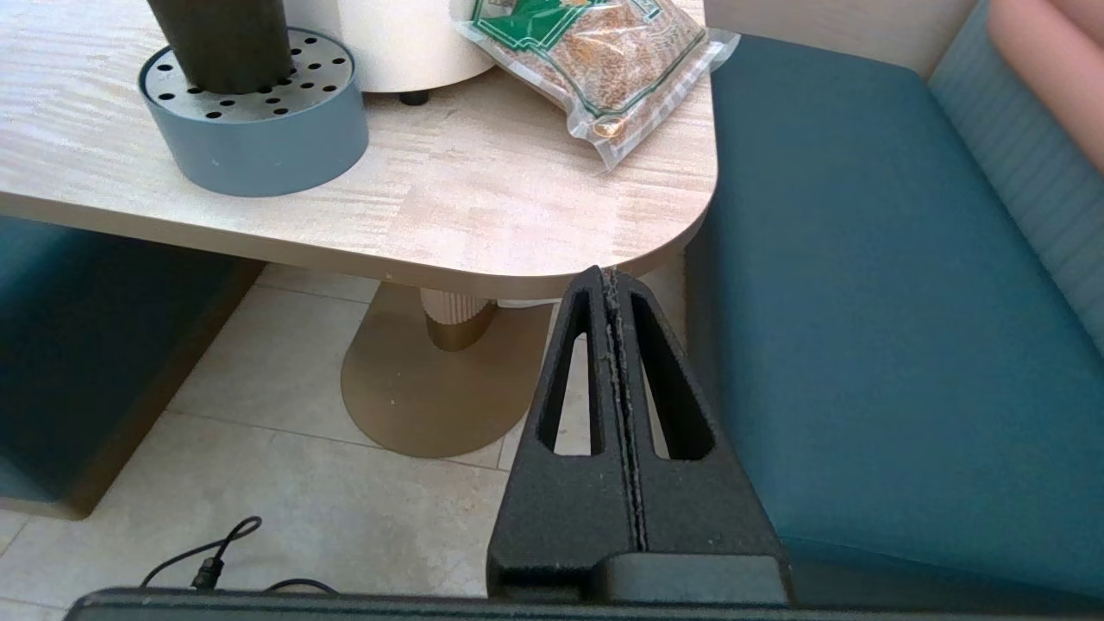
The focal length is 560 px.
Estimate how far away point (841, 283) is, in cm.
77.6
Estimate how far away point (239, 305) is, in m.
1.16
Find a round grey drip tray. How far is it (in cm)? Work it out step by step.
Pixel: (262, 143)
Opposite edges: (161, 131), (360, 99)
Apparent size = √((360 − 161)² + (131 − 99)²) = 202 px
Real size ≈ 11.1 cm
Depth = focal length × real size / apparent size = 560 × 11.1 / 202 = 30.8 cm
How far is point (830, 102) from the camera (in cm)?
109.3
